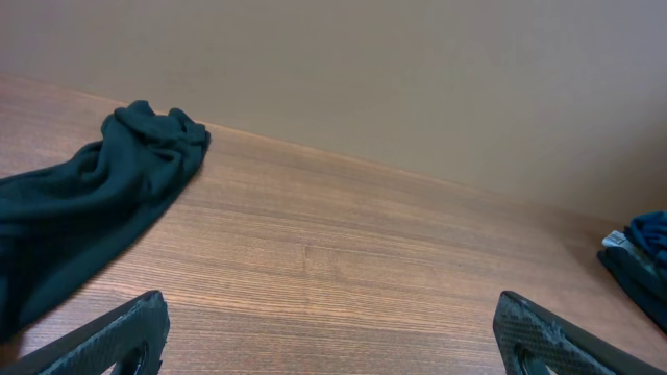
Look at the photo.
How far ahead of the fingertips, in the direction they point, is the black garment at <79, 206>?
Approx. 169 millimetres
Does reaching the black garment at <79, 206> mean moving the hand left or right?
Left
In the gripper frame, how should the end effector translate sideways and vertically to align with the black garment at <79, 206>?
Left: 208 millimetres, then down: 62 millimetres
